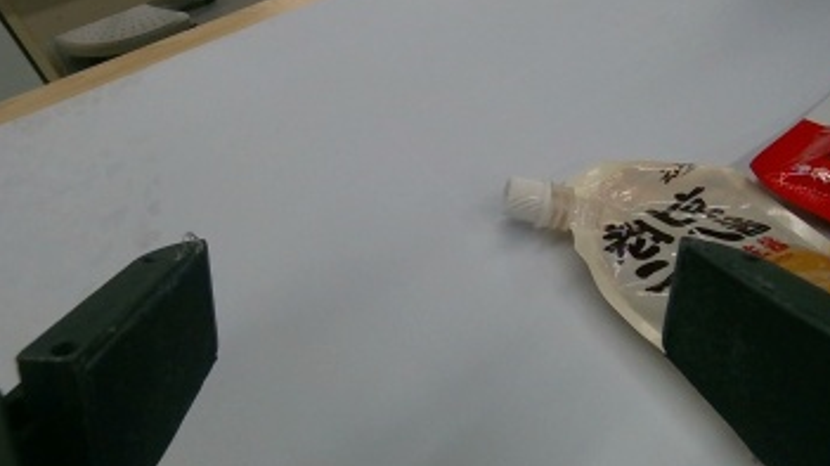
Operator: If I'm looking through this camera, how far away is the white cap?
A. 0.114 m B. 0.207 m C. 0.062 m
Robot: B
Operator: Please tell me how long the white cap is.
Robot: 0.027 m.
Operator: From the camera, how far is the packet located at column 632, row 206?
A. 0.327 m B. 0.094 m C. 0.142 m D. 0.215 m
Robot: D
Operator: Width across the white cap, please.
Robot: 0.017 m.
